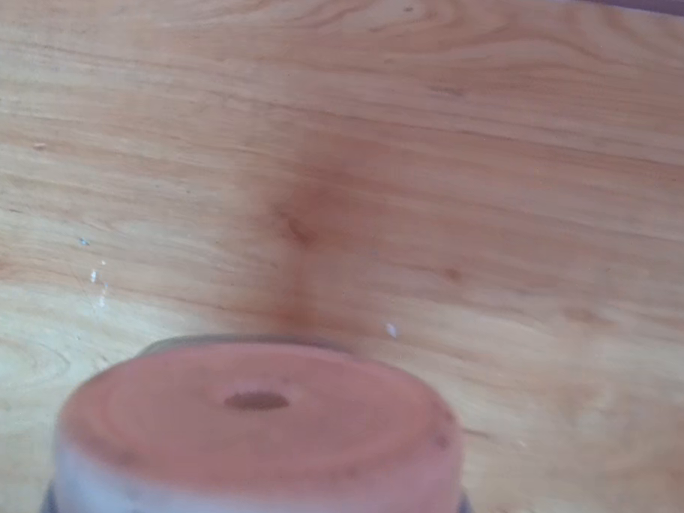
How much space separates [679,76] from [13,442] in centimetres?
26.4

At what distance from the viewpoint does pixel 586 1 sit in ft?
0.69

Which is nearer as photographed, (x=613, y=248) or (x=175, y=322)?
(x=175, y=322)

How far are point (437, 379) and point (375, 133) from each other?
0.08 metres

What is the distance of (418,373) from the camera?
0.582ft

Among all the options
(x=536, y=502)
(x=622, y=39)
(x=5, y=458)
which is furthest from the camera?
(x=622, y=39)

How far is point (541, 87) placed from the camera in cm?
20.2

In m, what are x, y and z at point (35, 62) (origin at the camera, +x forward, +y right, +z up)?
(0.175, -0.111, 0.065)

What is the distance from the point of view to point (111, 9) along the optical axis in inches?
7.19

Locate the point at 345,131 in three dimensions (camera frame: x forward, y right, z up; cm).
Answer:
(18.8, -0.1, 4.0)

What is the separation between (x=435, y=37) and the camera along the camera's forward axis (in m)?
0.20

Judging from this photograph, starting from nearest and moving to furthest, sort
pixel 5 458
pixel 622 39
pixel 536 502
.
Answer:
1. pixel 5 458
2. pixel 536 502
3. pixel 622 39

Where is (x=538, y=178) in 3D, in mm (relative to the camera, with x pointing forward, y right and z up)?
(196, 67, 24)

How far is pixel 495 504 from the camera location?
0.571 ft

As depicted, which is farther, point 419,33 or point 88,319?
point 419,33

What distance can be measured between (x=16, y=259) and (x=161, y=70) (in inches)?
3.21

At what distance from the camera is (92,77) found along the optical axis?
0.582 ft

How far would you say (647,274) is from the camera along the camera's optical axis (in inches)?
7.70

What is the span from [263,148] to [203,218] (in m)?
0.03

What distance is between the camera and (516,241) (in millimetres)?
191

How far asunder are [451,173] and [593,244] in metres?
0.05

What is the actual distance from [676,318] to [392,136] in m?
0.11
